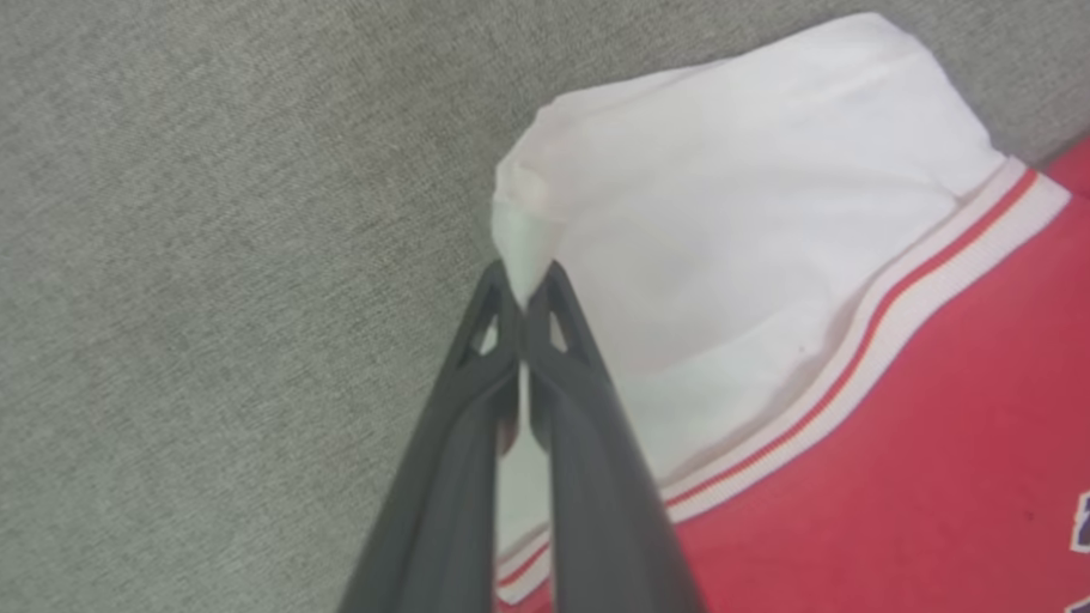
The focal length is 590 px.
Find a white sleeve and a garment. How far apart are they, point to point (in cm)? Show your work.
White sleeve: at (742, 217), depth ≈ 14.3 cm
Garment: at (920, 445), depth ≈ 15.5 cm
Gap in the image plane ≈ 8.1 cm
Depth gap = 15.5 − 14.3 = 1.2 cm
Distance = √(gap in the image plane² + depth gap²) = √(8.1² + 1.2²) = 8.2 cm
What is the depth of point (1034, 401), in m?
0.158
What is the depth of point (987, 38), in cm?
14.7
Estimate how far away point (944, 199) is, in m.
0.147
